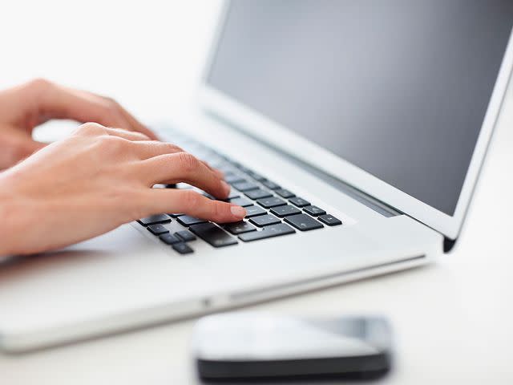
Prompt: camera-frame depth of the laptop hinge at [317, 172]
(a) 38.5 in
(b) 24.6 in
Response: b

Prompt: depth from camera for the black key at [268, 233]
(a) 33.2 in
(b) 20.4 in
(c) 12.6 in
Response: b

